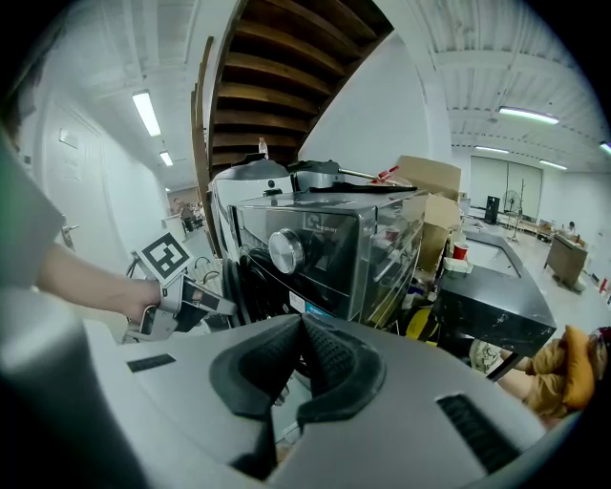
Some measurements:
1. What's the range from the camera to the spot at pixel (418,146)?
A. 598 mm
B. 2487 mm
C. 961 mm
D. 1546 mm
C. 961 mm
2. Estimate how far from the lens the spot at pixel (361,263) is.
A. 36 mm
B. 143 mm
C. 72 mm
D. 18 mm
B. 143 mm
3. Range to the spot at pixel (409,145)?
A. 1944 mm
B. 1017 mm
B. 1017 mm
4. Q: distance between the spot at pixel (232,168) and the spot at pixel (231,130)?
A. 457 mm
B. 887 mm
B. 887 mm
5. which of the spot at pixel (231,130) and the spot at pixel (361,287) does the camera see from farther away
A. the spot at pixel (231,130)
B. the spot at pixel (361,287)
A. the spot at pixel (231,130)
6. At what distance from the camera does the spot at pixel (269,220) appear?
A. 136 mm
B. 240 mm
B. 240 mm
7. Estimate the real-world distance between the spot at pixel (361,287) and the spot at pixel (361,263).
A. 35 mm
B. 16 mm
A. 35 mm
